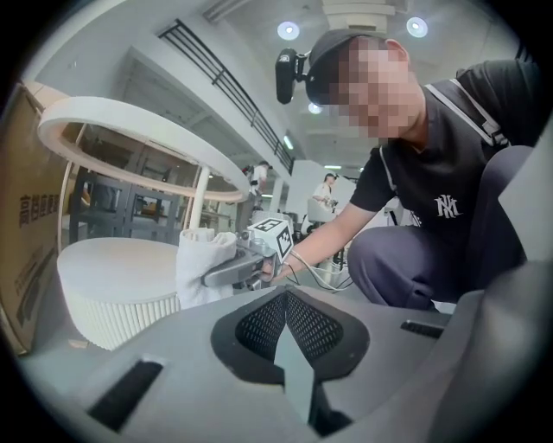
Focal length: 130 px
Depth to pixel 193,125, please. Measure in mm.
2664 millimetres or so.
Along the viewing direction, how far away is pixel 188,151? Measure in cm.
About 12.0 centimetres from the camera.
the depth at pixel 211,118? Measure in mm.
I'd estimate 2442 millimetres.
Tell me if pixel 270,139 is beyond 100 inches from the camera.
Yep
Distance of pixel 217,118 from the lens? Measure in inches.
It's 87.8 inches away.
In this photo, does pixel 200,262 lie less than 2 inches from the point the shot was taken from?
Nope
